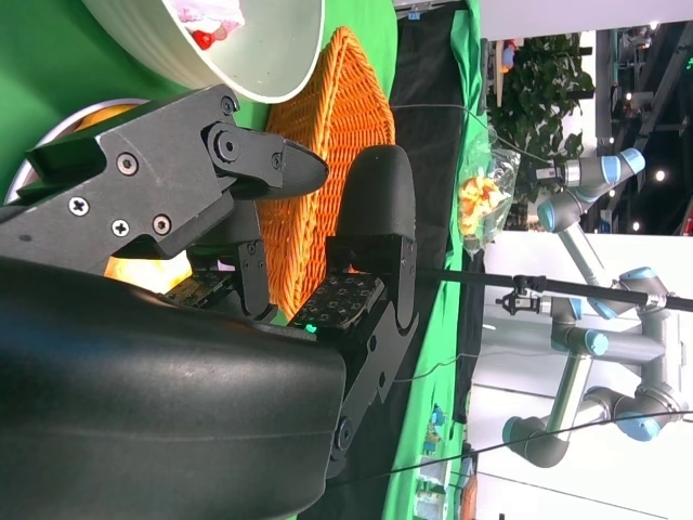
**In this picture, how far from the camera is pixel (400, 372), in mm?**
Around 907 mm.

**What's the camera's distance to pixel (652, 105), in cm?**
About 503 cm.

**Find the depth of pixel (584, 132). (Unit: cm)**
Close to 481 cm.

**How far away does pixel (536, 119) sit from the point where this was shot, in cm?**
Roughly 464 cm from the viewpoint.

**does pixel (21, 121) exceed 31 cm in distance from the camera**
no

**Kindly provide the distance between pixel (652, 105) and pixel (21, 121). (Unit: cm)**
639 cm

